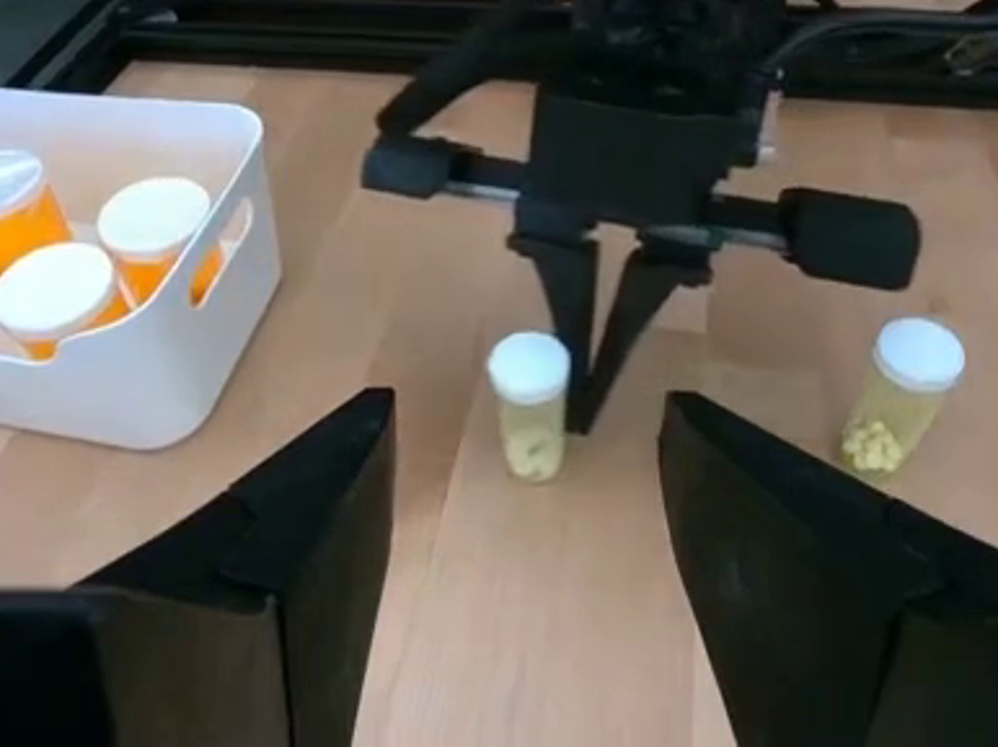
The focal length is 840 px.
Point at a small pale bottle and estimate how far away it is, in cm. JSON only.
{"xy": [531, 355], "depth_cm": 27.8}
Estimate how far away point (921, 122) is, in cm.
45.6
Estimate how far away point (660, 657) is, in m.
0.27
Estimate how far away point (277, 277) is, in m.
0.40
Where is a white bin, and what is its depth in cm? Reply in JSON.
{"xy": [127, 386], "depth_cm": 30.9}
